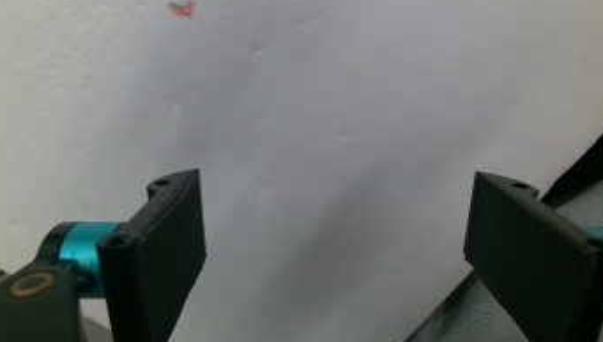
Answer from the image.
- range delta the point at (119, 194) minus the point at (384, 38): 2.1 cm
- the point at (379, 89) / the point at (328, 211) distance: 4.8 cm
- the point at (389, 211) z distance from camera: 14.2 cm
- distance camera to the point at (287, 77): 13.5 cm
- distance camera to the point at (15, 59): 14.2 cm
